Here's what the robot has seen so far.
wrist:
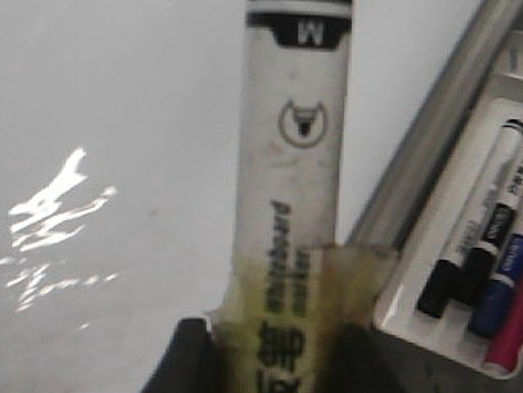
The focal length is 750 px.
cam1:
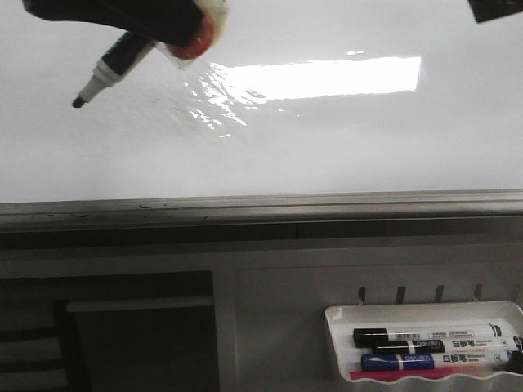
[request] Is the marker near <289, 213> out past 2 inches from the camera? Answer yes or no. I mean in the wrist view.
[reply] Yes
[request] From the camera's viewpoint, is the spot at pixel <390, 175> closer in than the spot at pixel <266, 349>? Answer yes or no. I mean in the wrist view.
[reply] No
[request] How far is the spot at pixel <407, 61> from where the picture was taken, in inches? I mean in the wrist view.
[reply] Around 12.7 inches
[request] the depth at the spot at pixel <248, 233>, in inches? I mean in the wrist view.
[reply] Around 4.1 inches
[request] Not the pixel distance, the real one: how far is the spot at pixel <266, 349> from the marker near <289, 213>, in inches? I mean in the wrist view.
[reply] Around 0.7 inches
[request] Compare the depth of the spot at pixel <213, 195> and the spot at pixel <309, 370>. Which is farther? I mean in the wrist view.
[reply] The spot at pixel <213, 195>
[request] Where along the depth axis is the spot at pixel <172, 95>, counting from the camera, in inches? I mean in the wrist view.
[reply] Around 10.7 inches
